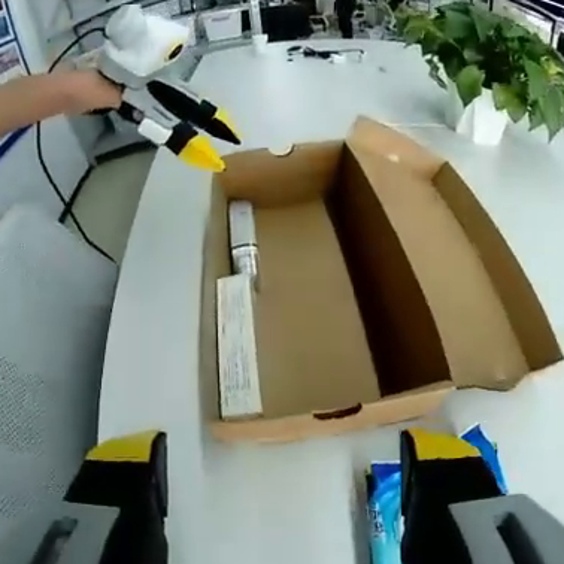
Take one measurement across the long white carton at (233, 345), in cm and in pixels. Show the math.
Real size ≈ 2.7 cm
Endpoints: (218, 347), (255, 344)
Size in the image = √((255 - 218)² + (347 - 344)²) = 37 px
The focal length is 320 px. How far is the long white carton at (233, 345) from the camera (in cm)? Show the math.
Depth = focal length · real size / size in the image = 320 · 2.7 / 37 = 23.4 cm
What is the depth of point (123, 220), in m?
1.65
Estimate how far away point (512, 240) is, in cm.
34.3
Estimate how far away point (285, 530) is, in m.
0.20
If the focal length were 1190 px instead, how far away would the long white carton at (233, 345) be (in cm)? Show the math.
Depth = focal length · real size / size in the image = 1190 · 2.7 / 37 = 86.8 cm
